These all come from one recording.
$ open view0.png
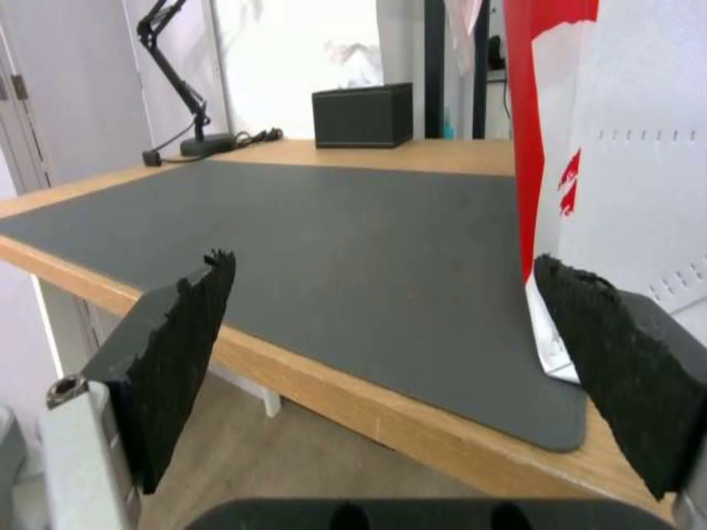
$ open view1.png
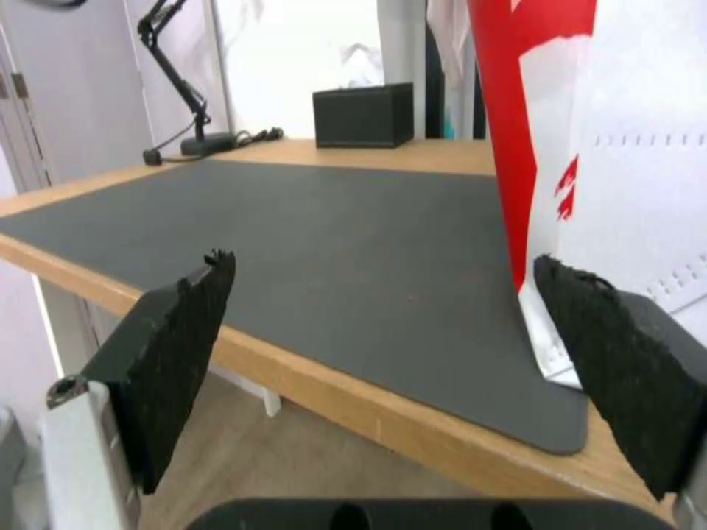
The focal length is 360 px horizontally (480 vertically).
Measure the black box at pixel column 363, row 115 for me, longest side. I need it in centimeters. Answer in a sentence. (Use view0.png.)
The physical length of the black box at pixel column 363, row 115 comes to roughly 22.5 centimetres.
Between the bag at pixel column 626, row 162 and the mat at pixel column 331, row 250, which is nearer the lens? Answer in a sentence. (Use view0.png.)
Between the mat at pixel column 331, row 250 and the bag at pixel column 626, row 162, the one more in the foreground is the bag.
